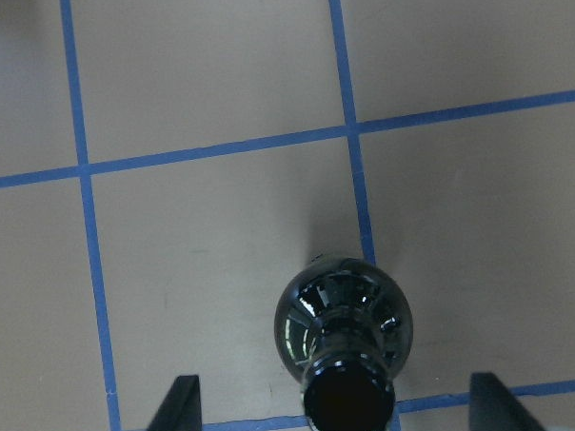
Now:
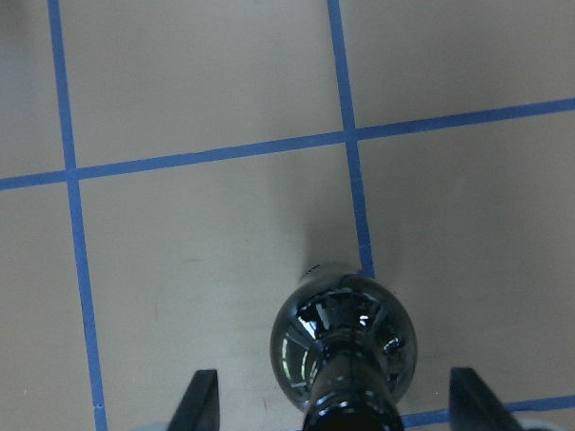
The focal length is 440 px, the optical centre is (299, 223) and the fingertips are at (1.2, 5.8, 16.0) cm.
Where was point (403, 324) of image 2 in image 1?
[400, 306]
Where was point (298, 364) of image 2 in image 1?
[300, 342]
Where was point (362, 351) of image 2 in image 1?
[359, 328]
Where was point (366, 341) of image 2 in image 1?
[363, 318]
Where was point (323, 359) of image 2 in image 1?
[322, 335]
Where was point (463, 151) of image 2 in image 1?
[463, 143]
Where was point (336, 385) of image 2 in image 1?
[332, 349]
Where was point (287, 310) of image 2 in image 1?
[289, 293]
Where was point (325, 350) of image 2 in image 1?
[324, 326]
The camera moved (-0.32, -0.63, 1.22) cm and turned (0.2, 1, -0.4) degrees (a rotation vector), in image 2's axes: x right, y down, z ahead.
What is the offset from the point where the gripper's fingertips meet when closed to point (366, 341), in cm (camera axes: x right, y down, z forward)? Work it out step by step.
Same point in image 1: (363, 318)
Lens distortion: small
Without the rotation = (363, 318) rotated by (-0.2, -1, 0.4) degrees = (355, 320)
Parallax in y = 320 − 341 = -21 px
Pixels from centre = 320 − 223 = 97 px
Depth = (focal length × move down − pixels from centre × move ahead) / parallax = (440 × (-0.63) − 97 × 1.22) / (-21) = (-277.2 − 118.34) / (-21) = -395.54 / (-21) = 18.8 cm
Right of the camera = (x − centre x) × depth / focal length = (366 − 299) × 18.8 / 440 = 2.9 cm
Down from the camera = (y − centre y) × depth / focal length = (341 − 223) × 18.8 / 440 = 5.0 cm
Offset = (right, down, depth) − fingertips = (2.9, 5.0, 18.8) − (1.2, 5.8, 16.0) = (1.7, -0.8, 2.8) cm
If I closed now, would that point be between the fingertips? no
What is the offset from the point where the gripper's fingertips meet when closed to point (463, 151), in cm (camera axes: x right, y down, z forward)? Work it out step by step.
Same point in image 1: (463, 143)
Lens distortion: small, but the shift is too small to rely on once the turn is undone
Depth ≈ 36.3 cm
Right of the camera = (x − centre x) × depth / focal length = (463 − 299) × 36.3 / 440 = 13.5 cm
Down from the camera = (y − centre y) × depth / focal length = (151 − 223) × 36.3 / 440 = -5.9 cm
Offset = (right, down, depth) − fingertips = (13.5, -5.9, 36.3) − (1.2, 5.8, 16.0) = (12.3, -11.7, 20.3) cm
If I closed now, would that point be between the fingertips? no
